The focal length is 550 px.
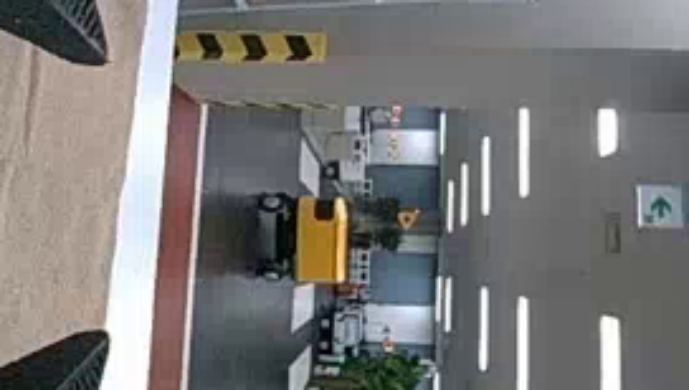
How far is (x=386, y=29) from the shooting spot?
7.407 feet

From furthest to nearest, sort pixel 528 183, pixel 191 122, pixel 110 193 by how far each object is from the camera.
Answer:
pixel 528 183, pixel 191 122, pixel 110 193

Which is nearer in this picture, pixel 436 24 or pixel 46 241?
pixel 46 241

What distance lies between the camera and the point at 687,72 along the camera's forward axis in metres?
2.346

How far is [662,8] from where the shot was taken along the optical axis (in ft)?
7.114

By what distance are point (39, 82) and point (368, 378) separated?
9.373m

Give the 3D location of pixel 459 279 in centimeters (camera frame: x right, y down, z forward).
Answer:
(198.0, 147.1, 959.9)

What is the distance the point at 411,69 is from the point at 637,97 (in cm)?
113.0

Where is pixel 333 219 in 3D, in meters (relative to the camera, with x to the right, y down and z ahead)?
(-0.104, 0.207, 4.718)

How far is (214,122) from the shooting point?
352.9 cm

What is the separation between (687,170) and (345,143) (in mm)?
6353

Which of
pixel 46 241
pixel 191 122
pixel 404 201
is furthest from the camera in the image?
pixel 404 201

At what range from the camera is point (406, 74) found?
8.234 ft

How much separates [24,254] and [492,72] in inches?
90.90

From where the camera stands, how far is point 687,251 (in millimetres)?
3024

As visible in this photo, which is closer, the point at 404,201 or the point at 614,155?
the point at 614,155

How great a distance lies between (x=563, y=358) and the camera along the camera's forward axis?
5.025 m

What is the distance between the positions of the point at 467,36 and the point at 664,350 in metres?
2.276

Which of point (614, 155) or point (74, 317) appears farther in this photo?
point (614, 155)

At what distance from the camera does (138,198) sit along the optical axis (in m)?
0.585

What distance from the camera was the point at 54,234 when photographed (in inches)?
16.64

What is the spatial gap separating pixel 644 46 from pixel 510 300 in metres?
5.444

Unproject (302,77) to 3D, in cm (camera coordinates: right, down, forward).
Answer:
(-19.8, -54.9, 256.4)
